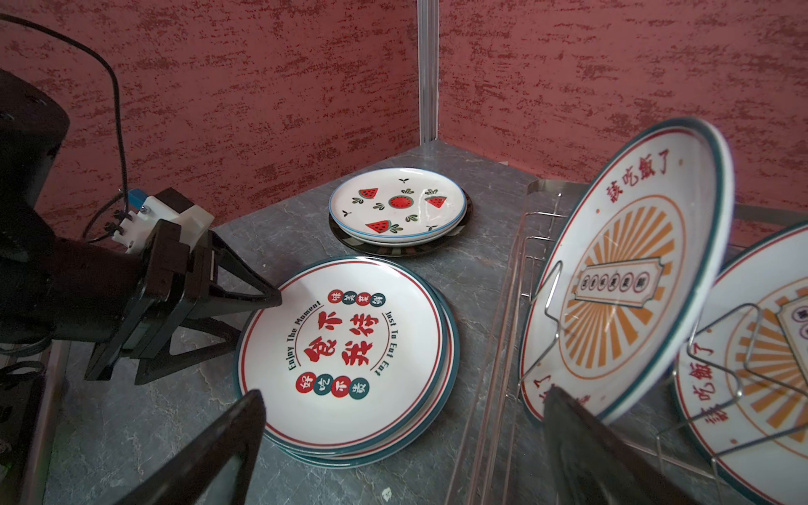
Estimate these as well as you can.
Q1. How far should the fingers shift up or down, in the wrist frame, to be in line with the white plate near 641,244? Round it.
A1. The up/down offset of the white plate near 641,244 from the tool axis, in the gripper frame, is 1 centimeter up.

Q2. Based on the wrist camera, what up or down move of the end effector aligns it with the dish rack near 501,472? Round it.
A2. To line the gripper up with the dish rack near 501,472 in its own frame, it must move 15 centimeters down.

Q3. Would lining up on the white plate near 641,244 mean heading right? Answer yes or no.
A3. yes

Q4. Camera-to-dish rack near 501,472 range? Round it.
A4. From where the picture was taken, the dish rack near 501,472 is about 21 centimeters away.

Q5. The dish rack near 501,472: left or right of the hand?
A5. With respect to the fingers, the dish rack near 501,472 is located on the right.

